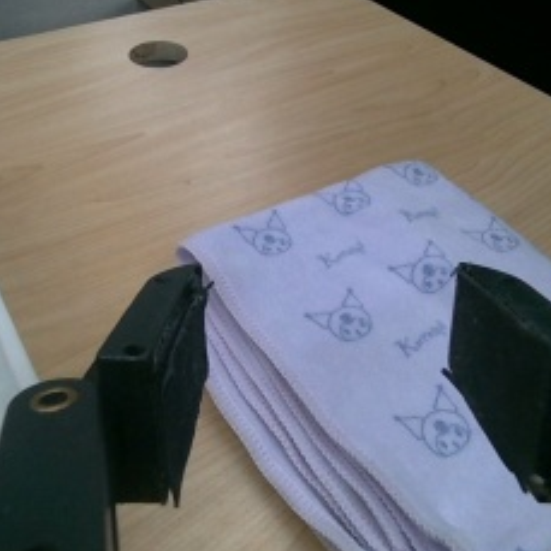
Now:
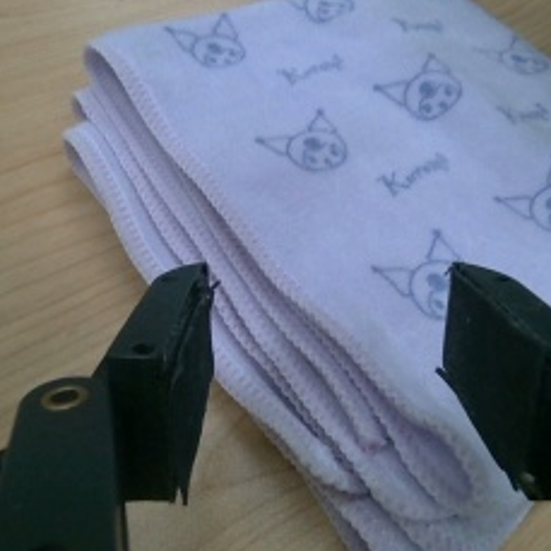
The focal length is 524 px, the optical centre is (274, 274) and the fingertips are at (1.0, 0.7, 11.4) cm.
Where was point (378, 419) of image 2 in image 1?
[405, 534]
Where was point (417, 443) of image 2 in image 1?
out of view
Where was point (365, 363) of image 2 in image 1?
[394, 493]
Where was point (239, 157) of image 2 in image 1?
[294, 331]
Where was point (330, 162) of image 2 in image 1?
[360, 332]
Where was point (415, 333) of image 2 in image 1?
[427, 466]
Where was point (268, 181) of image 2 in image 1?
[316, 350]
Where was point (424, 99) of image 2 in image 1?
[426, 278]
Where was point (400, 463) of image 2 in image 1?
out of view
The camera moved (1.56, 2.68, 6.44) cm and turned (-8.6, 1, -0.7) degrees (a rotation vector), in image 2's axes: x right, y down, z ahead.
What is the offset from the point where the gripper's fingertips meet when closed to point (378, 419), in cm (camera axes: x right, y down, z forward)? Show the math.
Same point in image 1: (405, 534)
Lens distortion: small
Without the rotation = (405, 534) rotated by (8.6, -1, 0.7) degrees = (385, 443)
Disparity in y = 443 − 419 = 24 px
Pixels from centre = 443 − 274 = 169 px
Depth = (focal length × move down − pixels from centre × move ahead) ÷ disparity = (524 × 2.68 − 169 × 6.44) ÷ 24 = (1404.32 − 1088.36) ÷ 24 = 315.96 ÷ 24 = 13.2 cm
Right of the camera = (x − centre x) × depth ÷ focal length = (378 − 274) × 13.2 ÷ 524 = 2.6 cm
Down from the camera = (y − centre y) × depth ÷ focal length = (419 − 274) × 13.2 ÷ 524 = 3.7 cm
From the fingertips = (right, down, depth) − fingertips = (2.6, 3.7, 13.2) − (1.0, 0.7, 11.4) = (1.6, 3.0, 1.8) cm
Between the fingers? no
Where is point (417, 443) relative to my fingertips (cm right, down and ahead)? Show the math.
Same point in image 1: out of view, so can't triangulate
Estimated depth ≈ 11.9 cm
Right of the camera = (x − centre x) × depth ÷ focal length = (417 − 274) × 11.9 ÷ 524 = 3.2 cm
Down from the camera = (y − centre y) × depth ÷ focal length = (443 − 274) × 11.9 ÷ 524 = 3.8 cm
From the fingertips = (right, down, depth) − fingertips = (3.2, 3.8, 11.9) − (1.0, 0.7, 11.4) = (2.2, 3.1, 0.5) cm
Between the fingers? no
